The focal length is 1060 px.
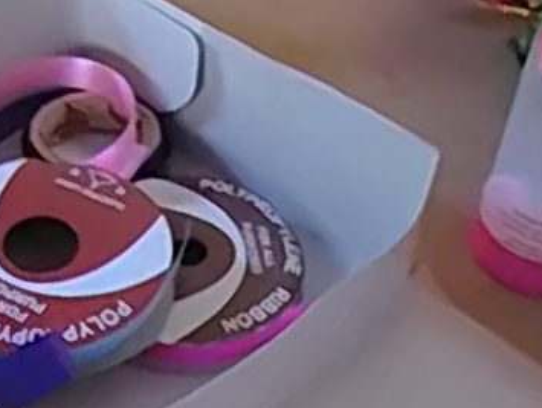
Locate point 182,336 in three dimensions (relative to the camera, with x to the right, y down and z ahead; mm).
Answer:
(-34, 51, 406)

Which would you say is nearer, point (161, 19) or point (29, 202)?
point (29, 202)

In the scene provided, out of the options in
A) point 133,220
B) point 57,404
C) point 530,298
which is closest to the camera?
point 57,404

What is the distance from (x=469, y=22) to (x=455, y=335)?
0.742ft

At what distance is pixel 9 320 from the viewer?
37.4 cm

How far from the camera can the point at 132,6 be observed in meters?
0.48

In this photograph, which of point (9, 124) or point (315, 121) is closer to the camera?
point (315, 121)

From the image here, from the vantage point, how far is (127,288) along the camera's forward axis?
38.9 centimetres

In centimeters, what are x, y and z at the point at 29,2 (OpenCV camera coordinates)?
(-11.1, -9.3, 47.6)

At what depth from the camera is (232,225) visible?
0.45 meters

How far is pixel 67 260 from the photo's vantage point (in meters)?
0.40

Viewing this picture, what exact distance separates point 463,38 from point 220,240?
0.705ft

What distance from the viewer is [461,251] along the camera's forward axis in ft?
1.60

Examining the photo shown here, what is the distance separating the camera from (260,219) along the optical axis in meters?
0.46

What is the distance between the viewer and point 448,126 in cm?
53.8

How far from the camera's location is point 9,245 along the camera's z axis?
399mm

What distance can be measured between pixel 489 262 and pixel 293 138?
103mm

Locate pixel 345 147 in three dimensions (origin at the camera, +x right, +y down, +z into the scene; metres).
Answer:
(0.029, -0.023, 0.427)

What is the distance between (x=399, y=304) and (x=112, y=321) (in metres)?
0.12

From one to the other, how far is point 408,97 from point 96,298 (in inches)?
9.12

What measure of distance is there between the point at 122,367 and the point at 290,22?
270 mm

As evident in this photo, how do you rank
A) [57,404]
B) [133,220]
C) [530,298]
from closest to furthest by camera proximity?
[57,404] → [133,220] → [530,298]

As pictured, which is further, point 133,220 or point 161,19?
point 161,19
